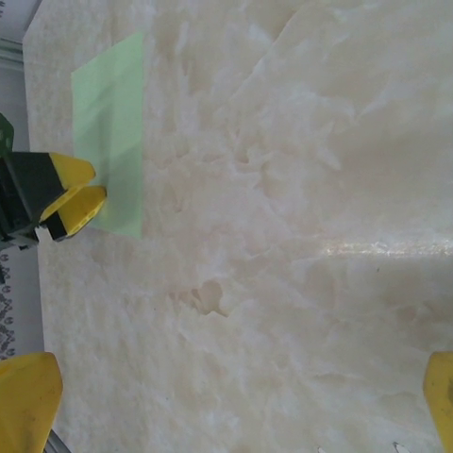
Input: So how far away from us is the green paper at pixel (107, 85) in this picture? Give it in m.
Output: about 0.404 m
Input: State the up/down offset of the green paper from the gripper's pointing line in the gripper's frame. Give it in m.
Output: 0.040 m up
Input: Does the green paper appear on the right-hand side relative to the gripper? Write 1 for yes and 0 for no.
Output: 0
